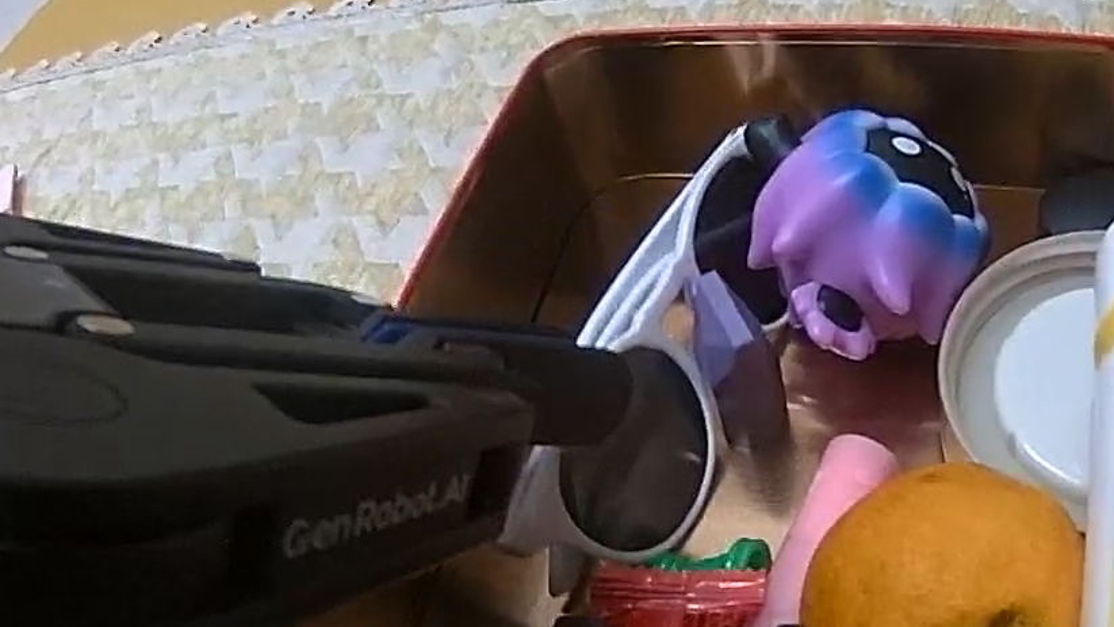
Looking at the purple toy, how wide is it? Roughly is fine. Probably around 5 cm.
The round lid at (1015, 358) is how far from the camera? Roughly is fine. About 20 cm.
What's the distance to the purple toy from the camera position? Roughly is fine. Depth: 20 cm.
